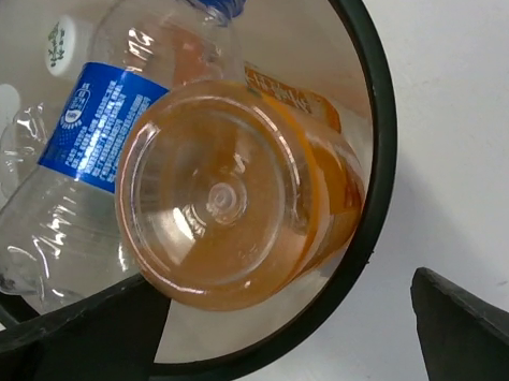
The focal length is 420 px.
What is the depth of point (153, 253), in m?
0.12
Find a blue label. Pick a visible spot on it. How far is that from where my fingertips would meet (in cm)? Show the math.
Where the fingertips would meet: at (289, 276), depth ~ 14.9 cm
Blue label: at (108, 99), depth ~ 14.1 cm
Forward = object depth - fingertip depth = 14.1 - 14.9 = -0.8 cm
Right of the fingertips ~ -6.1 cm
Down from the fingertips ~ -6.1 cm
Straight-line distance = sqrt(forward**2 + right**2 + down**2) = sqrt((-0.8)**2 + (-6.1)**2 + (-6.1)**2) = 8.7 cm
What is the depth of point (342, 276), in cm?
15.3
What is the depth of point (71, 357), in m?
0.09
